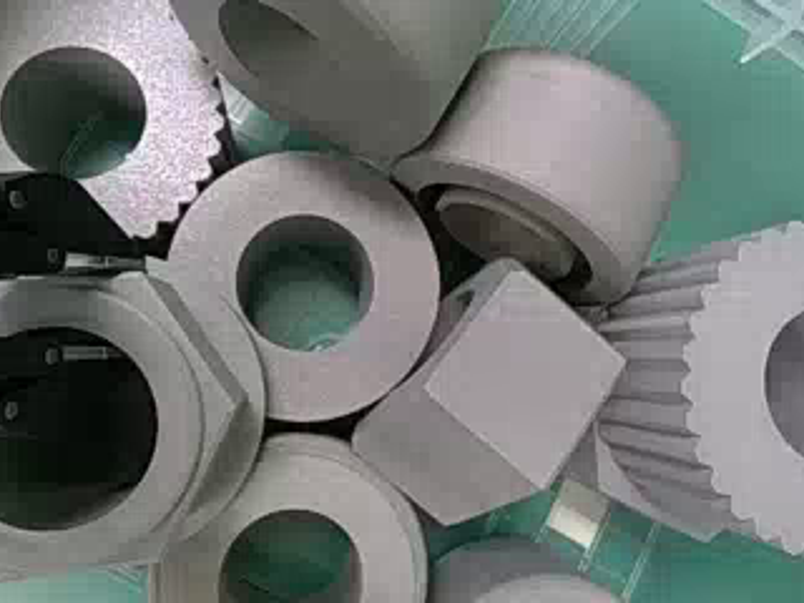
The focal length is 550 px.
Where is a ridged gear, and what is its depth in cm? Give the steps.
Position in the image: (694, 433)
Opposite edges: (744, 237), (744, 531)
Size in the image = 531 − 237 = 294 px
True size ≈ 9.0 cm
Distance = focal length × true size / size in the image = 550 × 9.0 / 294 = 16.8 cm
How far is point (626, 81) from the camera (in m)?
0.169
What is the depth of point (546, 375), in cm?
16.7
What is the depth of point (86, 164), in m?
0.245
